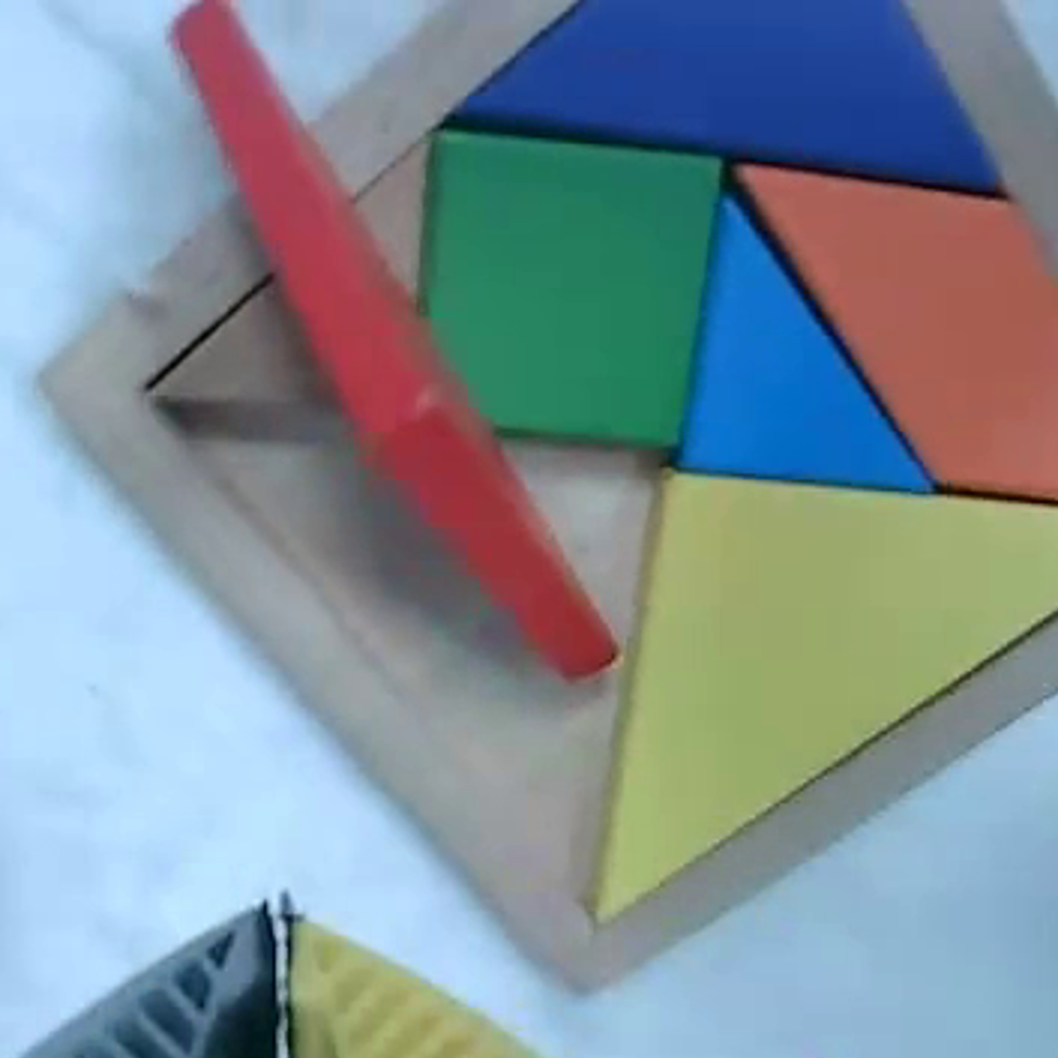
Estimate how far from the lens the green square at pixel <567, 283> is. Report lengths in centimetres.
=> 17.2 centimetres
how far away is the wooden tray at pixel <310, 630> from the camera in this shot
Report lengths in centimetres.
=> 19.8 centimetres
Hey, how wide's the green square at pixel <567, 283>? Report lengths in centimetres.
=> 3.6 centimetres
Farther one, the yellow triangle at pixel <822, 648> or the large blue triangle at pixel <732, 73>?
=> the yellow triangle
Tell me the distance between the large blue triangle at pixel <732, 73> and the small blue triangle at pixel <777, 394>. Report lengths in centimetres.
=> 3.9 centimetres
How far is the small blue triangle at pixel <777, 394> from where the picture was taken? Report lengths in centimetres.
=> 17.8 centimetres
